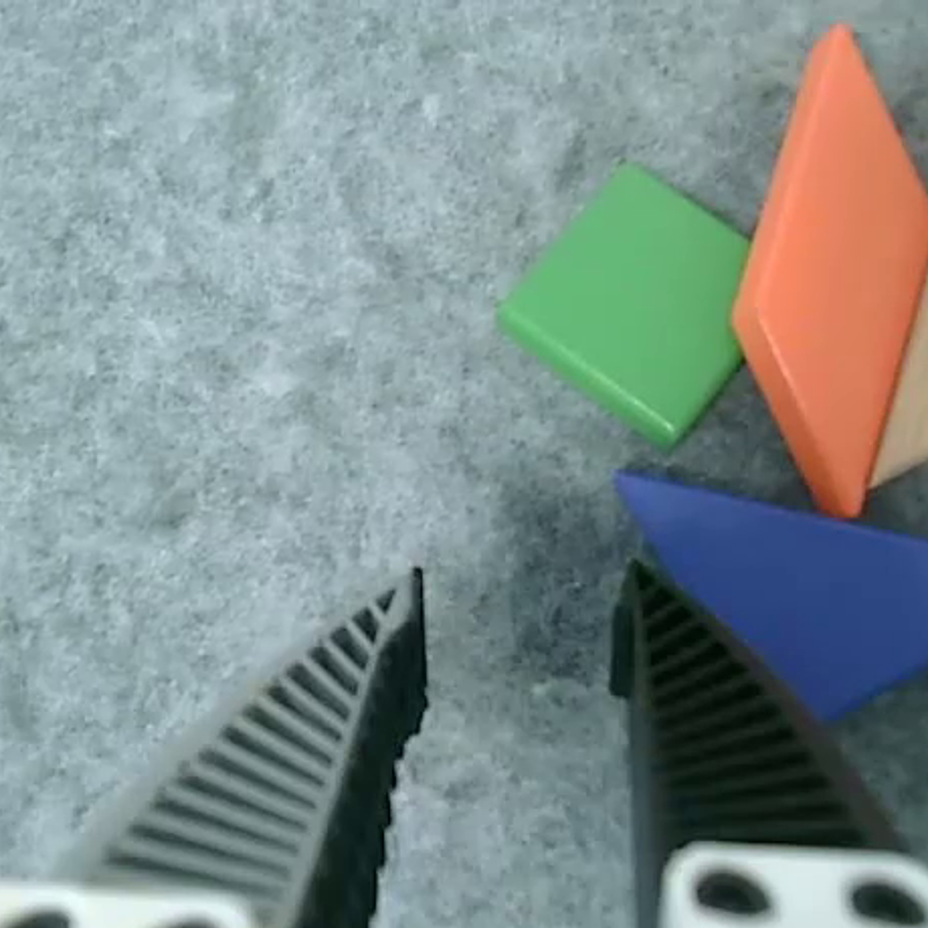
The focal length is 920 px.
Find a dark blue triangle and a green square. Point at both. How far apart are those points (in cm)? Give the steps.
Dark blue triangle: pixel (831, 585), depth ≈ 12.2 cm
Green square: pixel (635, 304), depth ≈ 13.2 cm
Gap across the image ≈ 4.6 cm
Depth gap = 13.2 − 12.2 = 1.0 cm
Distance = √(gap across the image² + depth gap²) = √(4.6² + 1.0²) = 4.7 cm
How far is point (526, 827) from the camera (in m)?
0.136
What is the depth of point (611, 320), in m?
0.133
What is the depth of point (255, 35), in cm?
16.8
